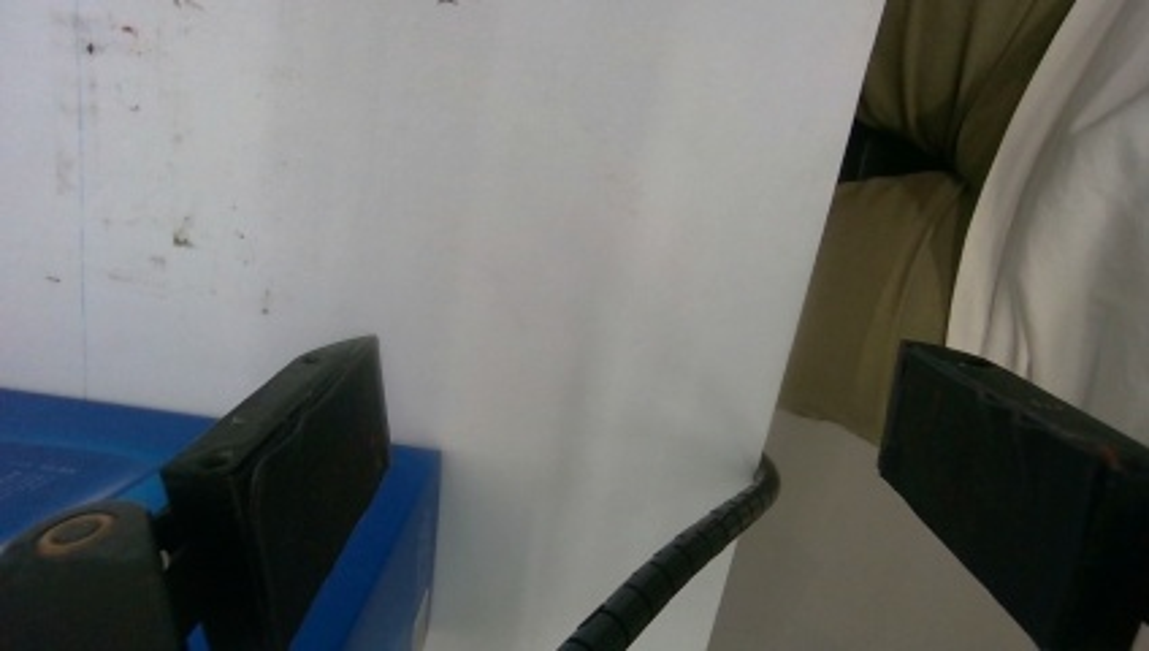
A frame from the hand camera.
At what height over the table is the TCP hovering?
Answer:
134 mm
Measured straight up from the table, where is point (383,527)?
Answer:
56 mm
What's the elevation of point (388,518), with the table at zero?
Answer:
51 mm
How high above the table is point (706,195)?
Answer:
0 mm
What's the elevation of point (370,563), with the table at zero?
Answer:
75 mm
